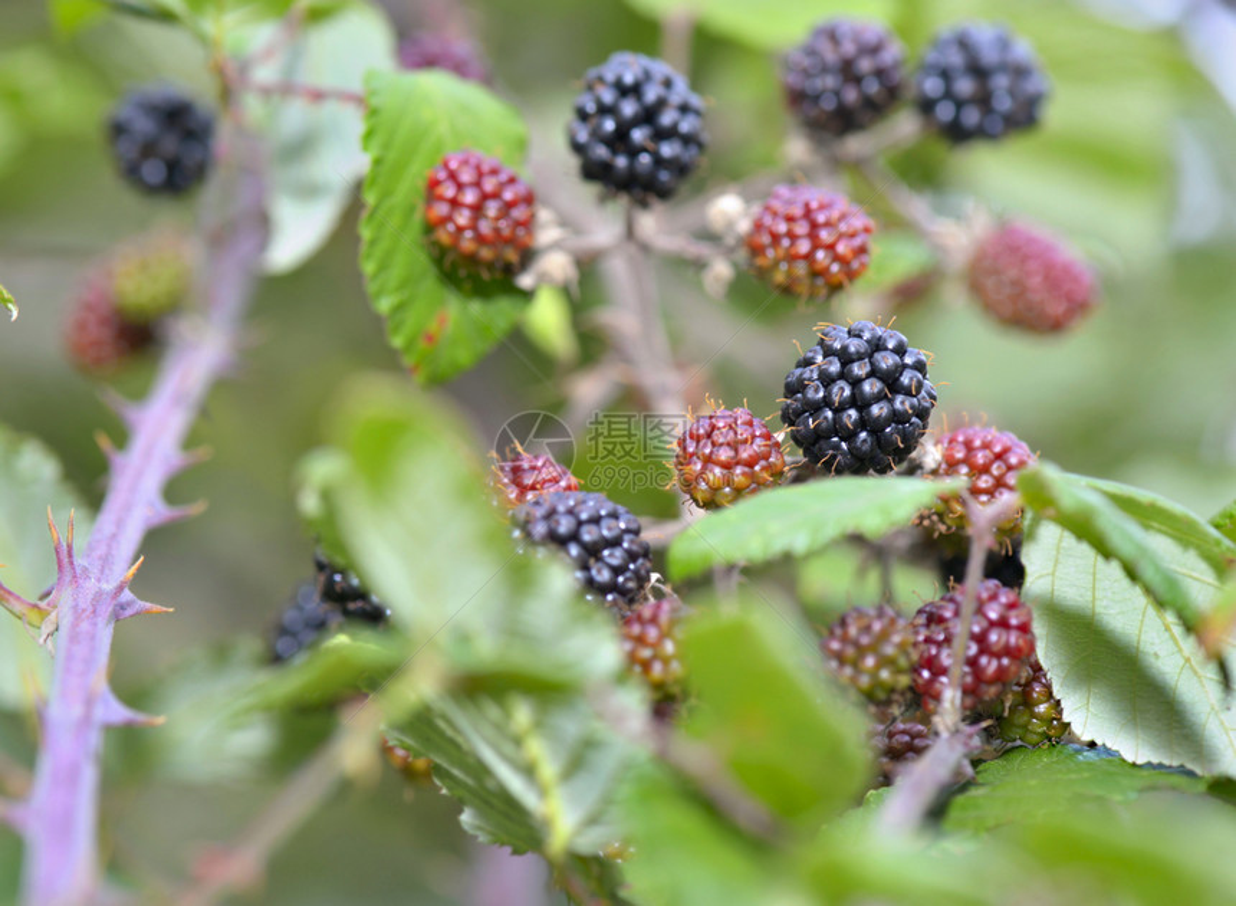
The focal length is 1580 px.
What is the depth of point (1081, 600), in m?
0.157
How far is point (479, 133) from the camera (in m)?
0.192
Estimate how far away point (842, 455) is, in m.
0.162
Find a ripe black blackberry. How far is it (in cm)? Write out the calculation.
Location: (858, 399)
Opposite edges: (818, 465), (898, 332)
Size in the image = sqrt((898 - 818)^2 + (465 - 332)^2) = 155 px
True size: about 1.6 cm
Distance from the camera = focal length * true size / size in the image = 1580 * 1.6 / 155 = 16.3 cm
